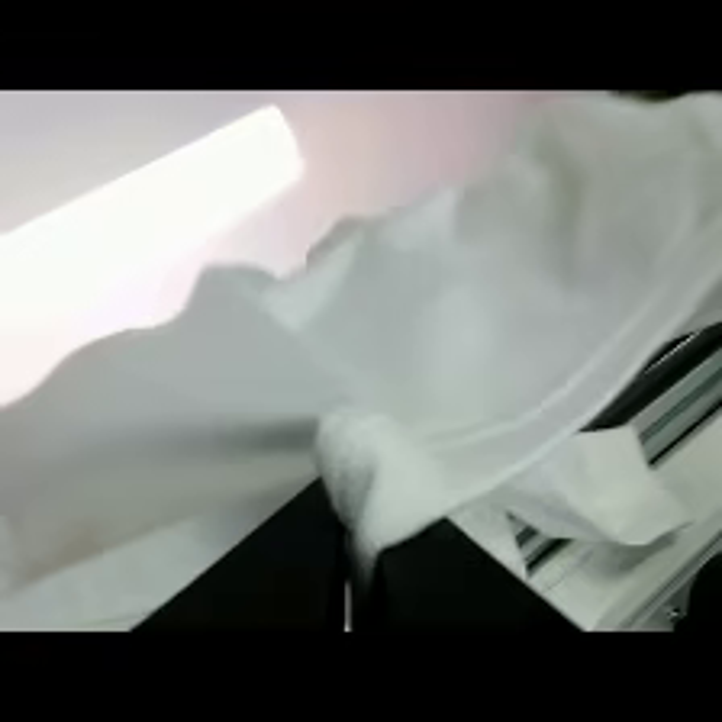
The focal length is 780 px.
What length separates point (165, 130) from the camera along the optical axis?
0.517m

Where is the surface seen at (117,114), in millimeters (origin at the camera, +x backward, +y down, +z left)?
(-507, -170, 144)

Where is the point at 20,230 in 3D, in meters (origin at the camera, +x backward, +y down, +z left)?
(-0.492, -0.091, 0.201)

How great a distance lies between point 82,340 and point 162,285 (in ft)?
0.207

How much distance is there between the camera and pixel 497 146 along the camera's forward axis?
59.3 centimetres

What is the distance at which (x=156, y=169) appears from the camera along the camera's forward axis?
515 mm

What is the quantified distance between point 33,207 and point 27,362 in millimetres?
99

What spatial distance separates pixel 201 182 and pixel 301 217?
0.072 m

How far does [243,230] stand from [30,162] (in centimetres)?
14.1

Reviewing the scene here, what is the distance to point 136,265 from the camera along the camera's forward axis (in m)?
0.511

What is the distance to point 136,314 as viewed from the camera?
1.670 ft

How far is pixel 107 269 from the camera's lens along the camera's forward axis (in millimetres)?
505

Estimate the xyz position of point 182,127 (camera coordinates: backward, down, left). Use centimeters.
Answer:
(-51.9, -16.5, 10.4)

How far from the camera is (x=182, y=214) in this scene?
0.521m

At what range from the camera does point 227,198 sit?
53.1cm

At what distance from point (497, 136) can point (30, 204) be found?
0.343 m

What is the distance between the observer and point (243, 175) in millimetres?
534

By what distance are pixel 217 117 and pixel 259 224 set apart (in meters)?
0.077
